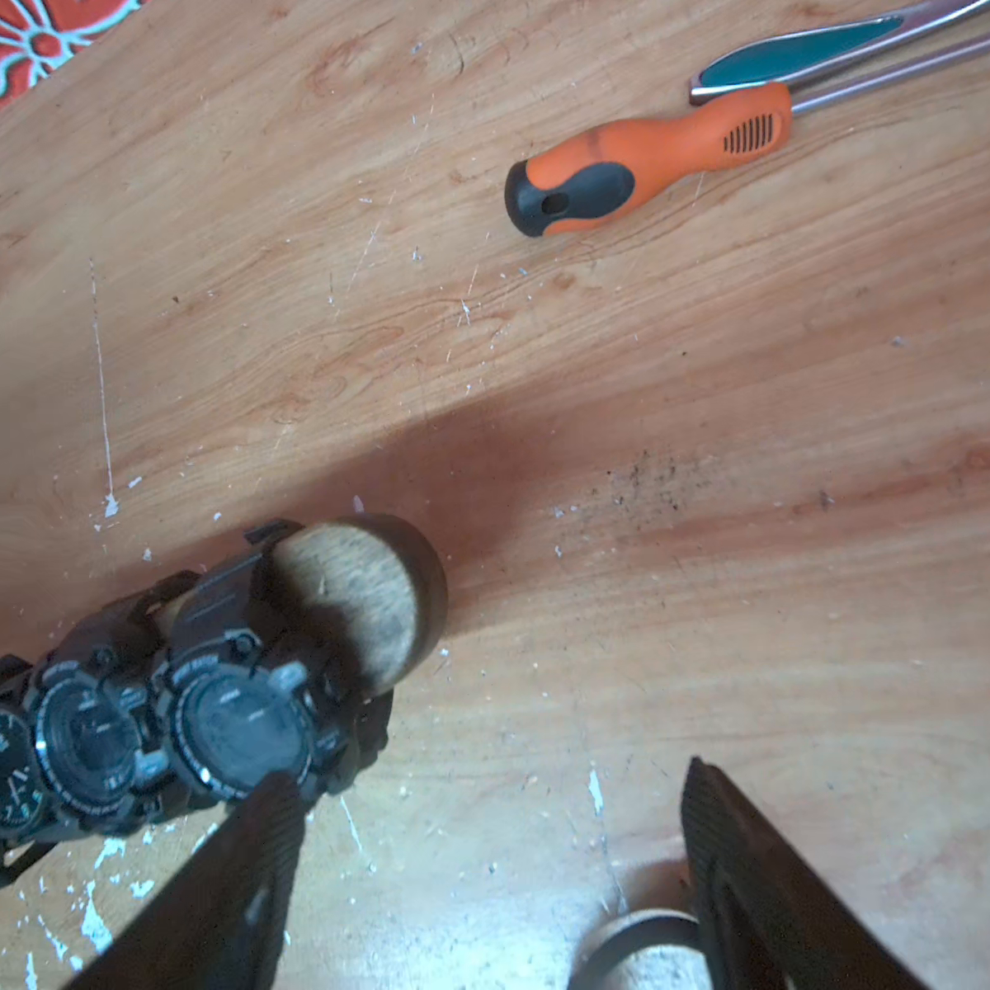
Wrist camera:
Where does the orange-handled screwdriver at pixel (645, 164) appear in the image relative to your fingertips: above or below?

above

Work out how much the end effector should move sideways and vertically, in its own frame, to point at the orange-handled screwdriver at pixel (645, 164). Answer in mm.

57 mm to the right, 95 mm up

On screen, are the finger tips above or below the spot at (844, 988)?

above

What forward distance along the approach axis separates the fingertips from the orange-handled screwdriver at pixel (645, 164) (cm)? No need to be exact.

18 cm

